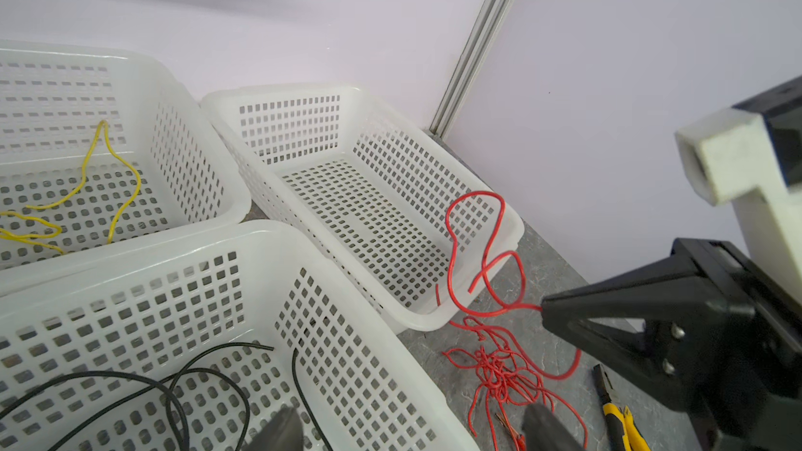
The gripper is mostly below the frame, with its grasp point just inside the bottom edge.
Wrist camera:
The basket located at (135,314) is at a depth of 9 inches.
The basket located at (135,314) lies to the gripper's left.
